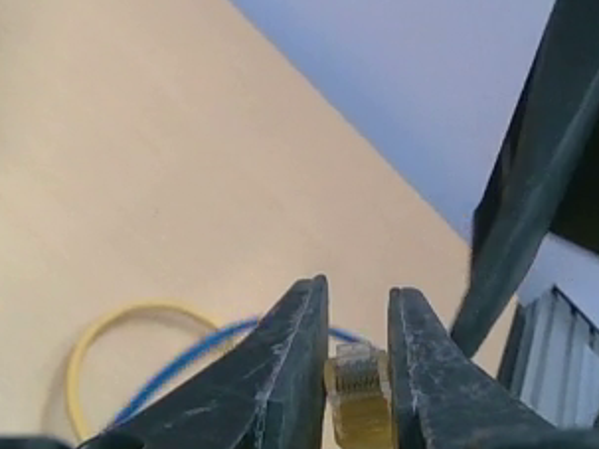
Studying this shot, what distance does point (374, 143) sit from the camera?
0.793 meters

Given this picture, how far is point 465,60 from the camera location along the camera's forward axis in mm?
728

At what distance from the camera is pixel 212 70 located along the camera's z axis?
63.3 centimetres

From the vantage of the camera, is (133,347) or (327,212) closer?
(133,347)

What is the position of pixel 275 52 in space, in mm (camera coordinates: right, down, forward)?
(-21, -160, 725)

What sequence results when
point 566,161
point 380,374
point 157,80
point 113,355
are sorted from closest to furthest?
1. point 380,374
2. point 566,161
3. point 113,355
4. point 157,80

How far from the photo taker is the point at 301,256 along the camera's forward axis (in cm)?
55.1

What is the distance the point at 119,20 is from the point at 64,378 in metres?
0.312

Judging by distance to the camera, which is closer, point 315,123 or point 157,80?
point 157,80

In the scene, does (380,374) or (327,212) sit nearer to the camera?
(380,374)

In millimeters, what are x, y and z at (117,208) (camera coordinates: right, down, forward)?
(-104, -9, 461)

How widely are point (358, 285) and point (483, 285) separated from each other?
412mm

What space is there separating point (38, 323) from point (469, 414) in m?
0.331

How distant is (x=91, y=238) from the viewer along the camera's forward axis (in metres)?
0.435

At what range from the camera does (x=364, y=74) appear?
0.769m

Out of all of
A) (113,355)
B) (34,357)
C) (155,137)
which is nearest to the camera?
(34,357)

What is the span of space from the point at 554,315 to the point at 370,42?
328mm

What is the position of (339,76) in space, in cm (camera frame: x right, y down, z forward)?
(4.1, -15.0, 77.9)

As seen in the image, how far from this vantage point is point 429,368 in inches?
3.81

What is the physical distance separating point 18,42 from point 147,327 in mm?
208

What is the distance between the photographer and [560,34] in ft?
0.550

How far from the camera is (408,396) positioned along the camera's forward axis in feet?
0.292

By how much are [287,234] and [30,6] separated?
8.99 inches
